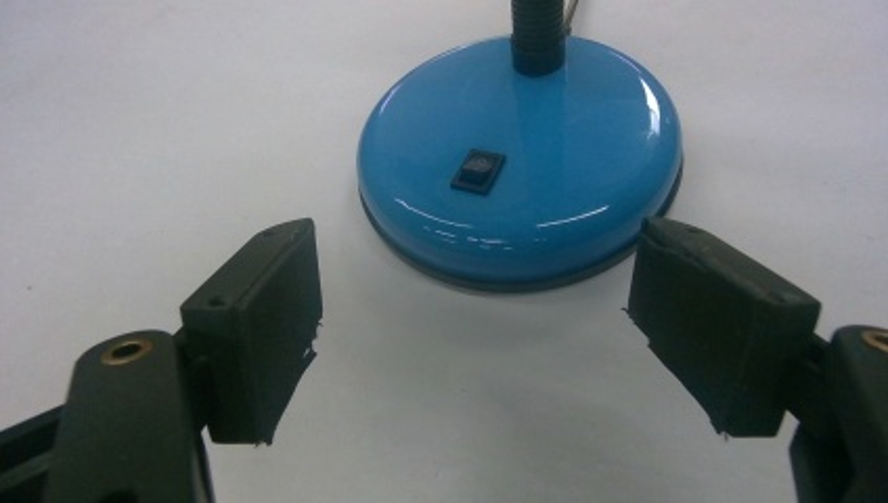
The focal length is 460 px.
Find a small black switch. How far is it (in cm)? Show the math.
Location: (478, 170)
Edge pixels: (463, 164), (495, 180)
Size in the image = √((495 − 463)² + (180 − 164)²) = 36 px
Physical size ≈ 1.4 cm
Depth = focal length × physical size ÷ size in the image = 460 × 1.4 ÷ 36 = 17.9 cm
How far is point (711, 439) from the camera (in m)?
0.136
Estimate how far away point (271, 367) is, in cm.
7.6
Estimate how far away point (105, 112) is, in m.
0.305
